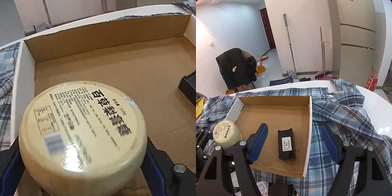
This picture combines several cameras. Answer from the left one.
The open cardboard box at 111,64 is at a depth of 20.8 cm.
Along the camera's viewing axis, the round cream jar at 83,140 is 7.8 cm out.
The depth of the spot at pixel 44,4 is 132.0 cm.
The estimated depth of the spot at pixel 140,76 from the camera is 19.6 cm.
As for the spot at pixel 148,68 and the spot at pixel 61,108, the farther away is the spot at pixel 148,68.
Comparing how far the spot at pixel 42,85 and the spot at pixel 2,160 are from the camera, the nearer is the spot at pixel 2,160.
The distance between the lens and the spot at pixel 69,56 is 21.8 cm.
